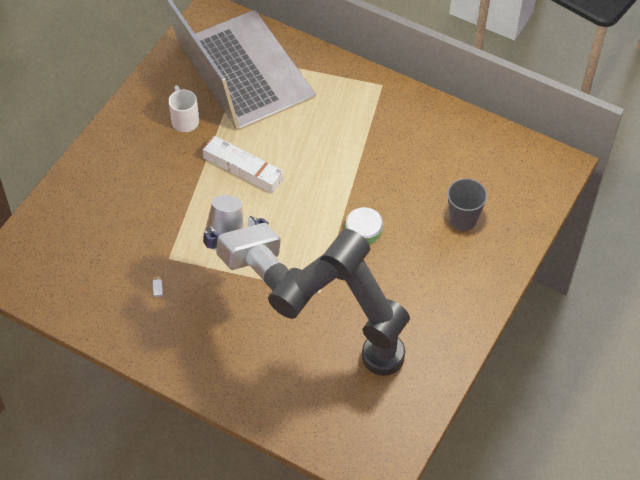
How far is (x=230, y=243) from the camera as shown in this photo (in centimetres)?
277.0

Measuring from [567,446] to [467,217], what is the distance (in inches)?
33.57

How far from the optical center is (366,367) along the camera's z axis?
288.7 cm

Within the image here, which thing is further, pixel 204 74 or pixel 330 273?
pixel 204 74

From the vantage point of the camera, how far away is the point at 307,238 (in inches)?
121.16

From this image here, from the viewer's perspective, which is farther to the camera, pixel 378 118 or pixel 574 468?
pixel 574 468

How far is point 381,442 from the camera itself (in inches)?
110.17

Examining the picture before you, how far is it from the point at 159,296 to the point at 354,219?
1.547ft

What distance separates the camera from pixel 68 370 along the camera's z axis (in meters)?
3.67

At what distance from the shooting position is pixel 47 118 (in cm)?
415.3

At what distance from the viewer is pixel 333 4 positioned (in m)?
3.37

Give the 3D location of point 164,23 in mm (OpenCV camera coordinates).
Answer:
(-502, -699, 4374)

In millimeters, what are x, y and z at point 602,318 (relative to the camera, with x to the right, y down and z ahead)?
(787, 219, 3771)

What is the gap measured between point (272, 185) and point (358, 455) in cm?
68.8

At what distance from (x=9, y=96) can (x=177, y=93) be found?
116.8 centimetres

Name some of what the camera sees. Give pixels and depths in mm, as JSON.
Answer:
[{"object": "box", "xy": [243, 164], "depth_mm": 3147}, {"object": "laptop", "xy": [243, 66], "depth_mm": 3345}]

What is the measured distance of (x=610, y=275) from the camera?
151.58 inches

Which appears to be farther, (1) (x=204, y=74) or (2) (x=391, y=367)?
(1) (x=204, y=74)
